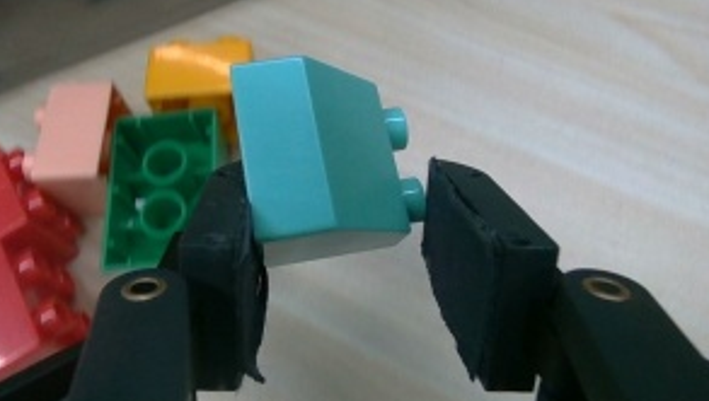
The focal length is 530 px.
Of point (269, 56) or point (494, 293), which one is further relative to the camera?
point (269, 56)

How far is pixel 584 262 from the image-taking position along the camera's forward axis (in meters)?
0.165

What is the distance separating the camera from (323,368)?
0.150m

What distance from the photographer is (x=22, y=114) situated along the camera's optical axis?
7.05 inches

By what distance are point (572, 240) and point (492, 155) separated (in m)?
0.035

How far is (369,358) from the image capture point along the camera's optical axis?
152mm

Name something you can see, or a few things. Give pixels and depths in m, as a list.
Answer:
- pink brick (78, 131): 0.142 m
- teal brick (320, 155): 0.085 m
- green brick (163, 184): 0.147 m
- orange brick (192, 71): 0.150 m

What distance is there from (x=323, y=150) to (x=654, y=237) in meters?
0.127

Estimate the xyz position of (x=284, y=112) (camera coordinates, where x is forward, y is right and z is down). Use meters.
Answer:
(0.086, -0.012, -0.015)

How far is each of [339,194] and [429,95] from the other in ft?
0.360

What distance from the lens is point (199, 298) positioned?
72mm

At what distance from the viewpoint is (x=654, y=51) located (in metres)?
0.195

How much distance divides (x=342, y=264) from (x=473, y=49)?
3.69 inches

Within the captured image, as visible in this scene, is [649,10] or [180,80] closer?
[180,80]

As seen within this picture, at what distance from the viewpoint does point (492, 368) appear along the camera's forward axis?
0.079m

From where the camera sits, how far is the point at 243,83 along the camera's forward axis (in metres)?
0.087

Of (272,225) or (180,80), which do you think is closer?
(272,225)

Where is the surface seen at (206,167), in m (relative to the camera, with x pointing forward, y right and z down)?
(0.153, -0.044, -0.010)
